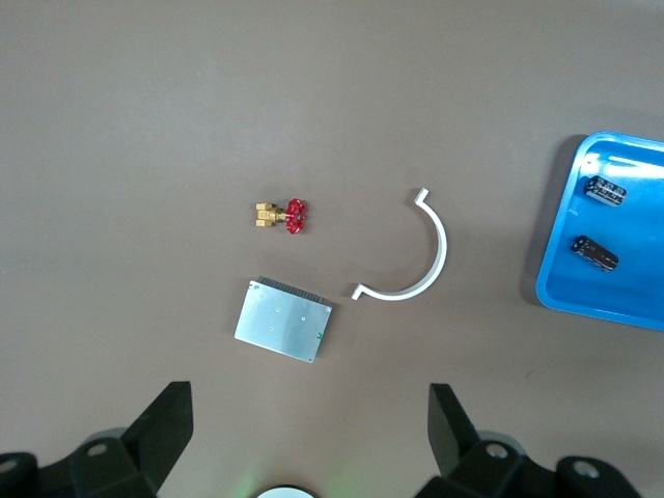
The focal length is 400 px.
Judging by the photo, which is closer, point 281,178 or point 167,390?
point 167,390

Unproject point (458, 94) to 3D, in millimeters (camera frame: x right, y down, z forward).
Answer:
(178, -230, 581)

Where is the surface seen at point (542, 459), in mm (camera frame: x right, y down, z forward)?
(355, 353, 684)

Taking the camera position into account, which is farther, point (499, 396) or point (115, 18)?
point (499, 396)

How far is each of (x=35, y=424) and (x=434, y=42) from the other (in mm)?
920

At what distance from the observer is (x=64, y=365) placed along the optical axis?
689mm

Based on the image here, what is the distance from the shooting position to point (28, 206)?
0.639 meters

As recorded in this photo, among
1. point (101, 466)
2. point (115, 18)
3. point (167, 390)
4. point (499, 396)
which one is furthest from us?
point (499, 396)

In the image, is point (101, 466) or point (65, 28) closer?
point (101, 466)

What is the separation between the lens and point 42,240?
2.125ft

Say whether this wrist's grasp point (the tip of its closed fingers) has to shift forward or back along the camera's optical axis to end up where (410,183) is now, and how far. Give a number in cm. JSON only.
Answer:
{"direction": "forward", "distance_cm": 44.3}

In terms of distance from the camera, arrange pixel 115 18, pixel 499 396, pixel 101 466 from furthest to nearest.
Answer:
pixel 499 396
pixel 115 18
pixel 101 466

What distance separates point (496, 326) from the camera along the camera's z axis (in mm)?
644

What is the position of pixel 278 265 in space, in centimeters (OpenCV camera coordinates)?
(-9.0, 1.8, 64.0)

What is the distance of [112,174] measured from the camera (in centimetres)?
62.4

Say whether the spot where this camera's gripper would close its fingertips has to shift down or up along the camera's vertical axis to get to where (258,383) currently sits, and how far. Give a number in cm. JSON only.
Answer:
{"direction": "down", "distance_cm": 15.8}

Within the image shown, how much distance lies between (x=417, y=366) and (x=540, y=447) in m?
0.259

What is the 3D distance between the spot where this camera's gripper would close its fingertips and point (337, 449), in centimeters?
60.2

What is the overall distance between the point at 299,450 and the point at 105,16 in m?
0.753

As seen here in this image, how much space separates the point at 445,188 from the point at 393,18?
25.3cm

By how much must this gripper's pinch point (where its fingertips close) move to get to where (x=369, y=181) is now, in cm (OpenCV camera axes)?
(6.3, -17.2, 44.6)

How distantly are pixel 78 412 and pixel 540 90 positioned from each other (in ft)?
3.017

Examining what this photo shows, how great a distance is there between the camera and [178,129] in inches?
23.88

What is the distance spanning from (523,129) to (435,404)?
56.0 centimetres

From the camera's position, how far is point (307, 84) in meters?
0.587

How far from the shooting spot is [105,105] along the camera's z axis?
0.604 m

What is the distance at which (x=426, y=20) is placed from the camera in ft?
1.849
